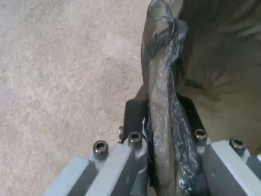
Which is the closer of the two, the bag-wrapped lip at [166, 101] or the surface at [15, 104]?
The bag-wrapped lip at [166, 101]
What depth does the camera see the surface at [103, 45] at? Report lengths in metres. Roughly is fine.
0.37 metres
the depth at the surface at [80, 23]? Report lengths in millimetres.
388 millimetres
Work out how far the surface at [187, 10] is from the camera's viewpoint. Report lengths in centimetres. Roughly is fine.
14 centimetres
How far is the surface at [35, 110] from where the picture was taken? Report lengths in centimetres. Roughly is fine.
31 centimetres
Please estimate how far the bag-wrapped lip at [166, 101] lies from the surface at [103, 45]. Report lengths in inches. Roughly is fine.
11 inches
